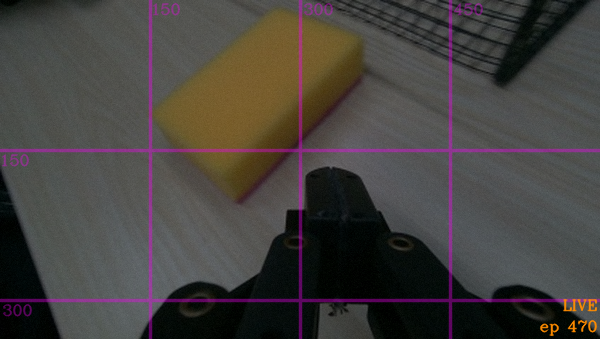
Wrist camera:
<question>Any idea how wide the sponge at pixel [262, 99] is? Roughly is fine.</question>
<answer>about 3 in</answer>
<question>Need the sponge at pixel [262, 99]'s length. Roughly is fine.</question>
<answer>about 4 in</answer>
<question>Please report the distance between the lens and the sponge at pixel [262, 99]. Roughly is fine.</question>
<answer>about 6 in</answer>
